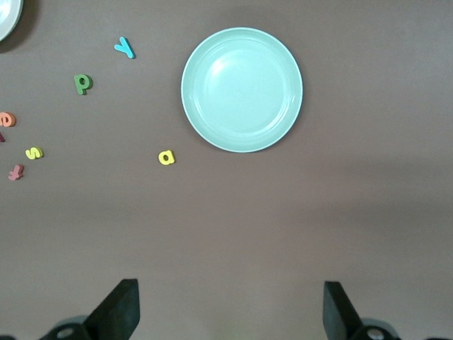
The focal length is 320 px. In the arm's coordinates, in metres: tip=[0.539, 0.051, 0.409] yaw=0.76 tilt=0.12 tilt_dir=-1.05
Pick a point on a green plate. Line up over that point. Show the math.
Green plate: at (241, 89)
Spot straight below the gripper: (252, 153)
Error right in the picture ≈ -0.016 m
Error up in the picture ≈ 0.111 m
Picture right, in the arm's axes = (cos(yaw), sin(yaw)) = (cos(0.76), sin(0.76)) = (0.725, 0.689)
Picture up, in the arm's axes = (-sin(yaw), cos(yaw)) = (-0.689, 0.725)
Move = error right × picture right + error up × picture up = -0.016 × (0.725, 0.689) + 0.111 × (-0.689, 0.725) = (-0.088, 0.069) m
New position = tip + move = (0.539, 0.051) + (-0.088, 0.069) = (0.451, 0.120) m
Distance to move = √((-0.088)² + 0.069²) = 0.112 m
Already lined up (within 0.02 m)? 0.112 ≥ 0.02, so no
